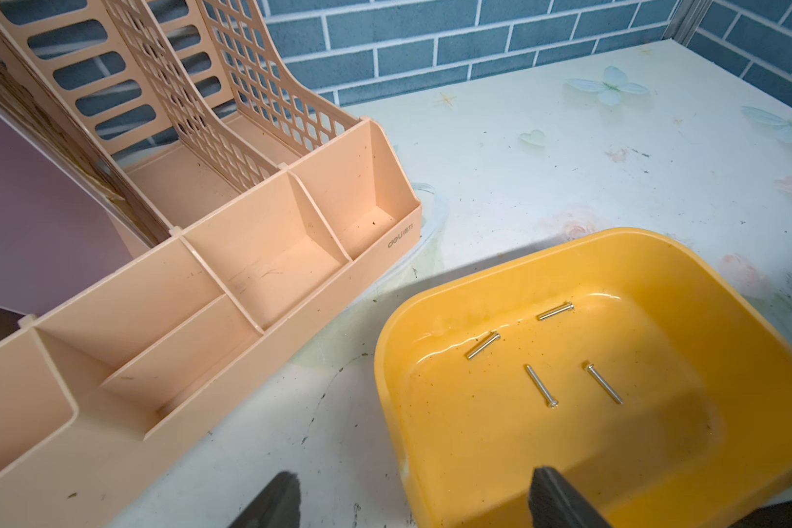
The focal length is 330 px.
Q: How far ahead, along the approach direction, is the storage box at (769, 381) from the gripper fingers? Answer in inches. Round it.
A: 4 inches
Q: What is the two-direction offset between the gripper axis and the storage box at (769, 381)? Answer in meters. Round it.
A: right 0.22 meters / down 0.05 meters
